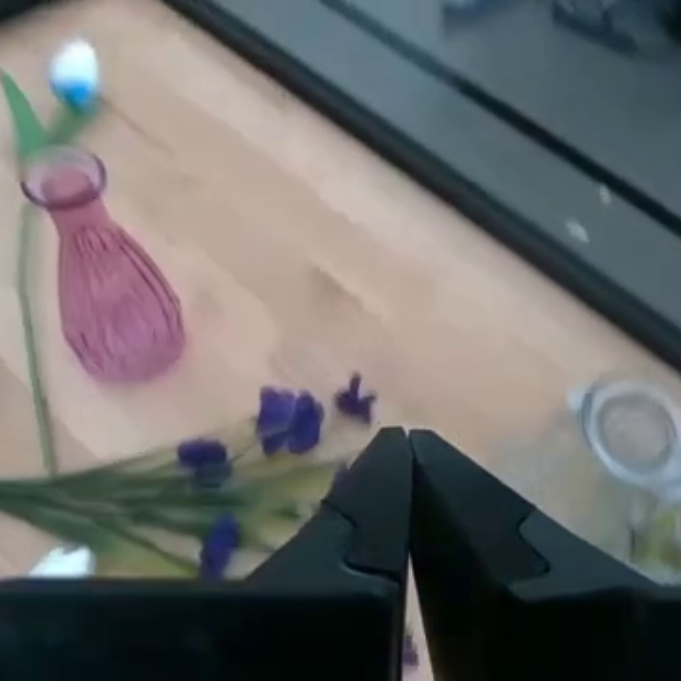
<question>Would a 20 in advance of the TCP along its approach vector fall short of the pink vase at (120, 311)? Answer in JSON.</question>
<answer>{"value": false}</answer>
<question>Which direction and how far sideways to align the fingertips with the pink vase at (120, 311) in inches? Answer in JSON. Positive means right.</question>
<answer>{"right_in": -5.4}</answer>
